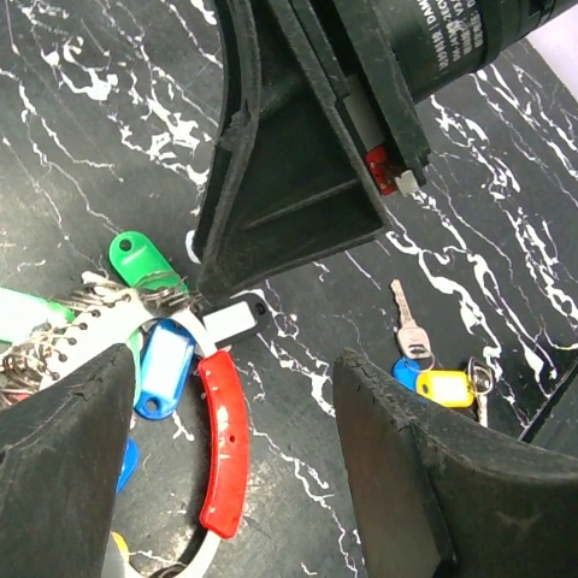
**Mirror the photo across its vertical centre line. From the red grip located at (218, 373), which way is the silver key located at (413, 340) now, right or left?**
left

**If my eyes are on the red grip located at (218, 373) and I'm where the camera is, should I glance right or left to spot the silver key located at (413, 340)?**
right

